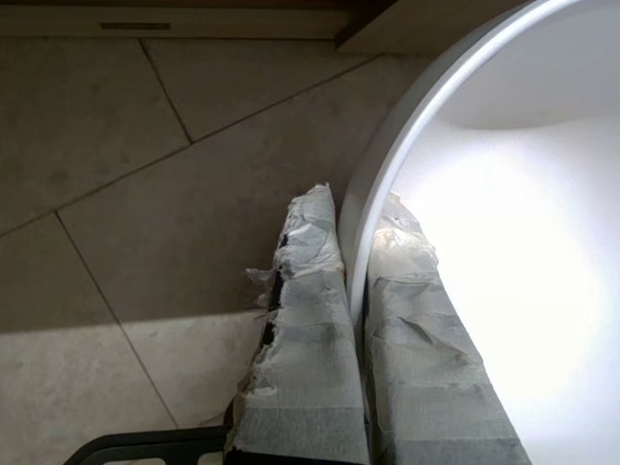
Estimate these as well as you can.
What is the depth value of the spot at pixel (263, 180) in m?

0.728 m

What's the z-distance of the spot at pixel (306, 148) from the camera in m?

0.738 m

Relative to the camera, is the spot at pixel (119, 26) farther off than the spot at pixel (115, 302)? Answer yes or no.

No

Tell me how far into the scene the spot at pixel (89, 306) sits, measured from the camera. Answer in m.

0.693 m

Distance, the spot at pixel (263, 180) to the spot at pixel (119, 26) in m?

0.246 m

What's the camera depth reading for the spot at pixel (99, 84) in m?

0.672 m

please estimate depth for the spot at pixel (246, 19)
Answer in m.

0.614 m

The spot at pixel (115, 302) to the spot at pixel (89, 306), how far in m?

0.032 m

